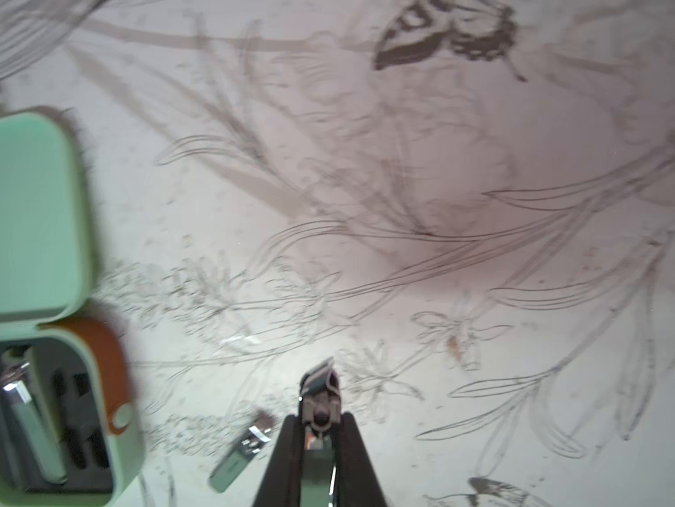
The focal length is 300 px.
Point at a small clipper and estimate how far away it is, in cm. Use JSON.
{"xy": [254, 439], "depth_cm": 16.8}
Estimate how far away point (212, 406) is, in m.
0.180
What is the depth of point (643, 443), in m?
0.148
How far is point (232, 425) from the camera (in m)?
0.180
